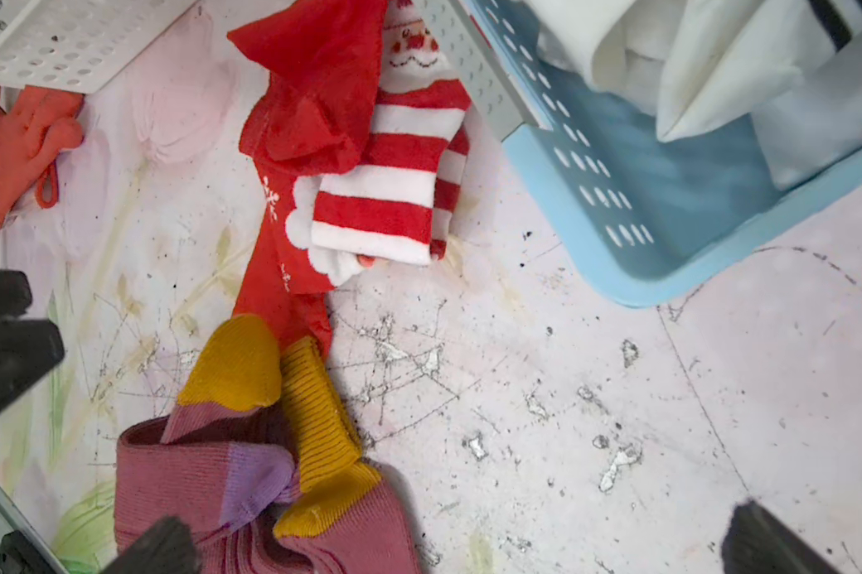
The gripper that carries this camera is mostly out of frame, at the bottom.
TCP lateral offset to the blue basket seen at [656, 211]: 8.3 cm to the right
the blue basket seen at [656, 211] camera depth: 23.0 cm
